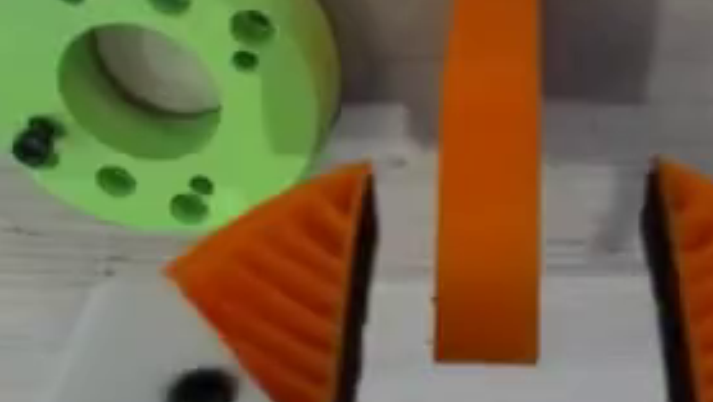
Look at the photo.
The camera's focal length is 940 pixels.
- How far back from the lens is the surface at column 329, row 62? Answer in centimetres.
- Approximately 22.8 cm.
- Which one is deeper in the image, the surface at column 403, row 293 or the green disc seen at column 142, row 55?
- The surface at column 403, row 293.
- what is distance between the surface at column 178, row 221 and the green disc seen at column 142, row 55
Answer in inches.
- Approximately 1.7 in.
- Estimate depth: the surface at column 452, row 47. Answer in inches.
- Approximately 7.4 in.
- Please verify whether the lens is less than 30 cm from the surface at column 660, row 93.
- Yep.
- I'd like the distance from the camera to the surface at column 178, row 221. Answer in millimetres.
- Approximately 253 mm.
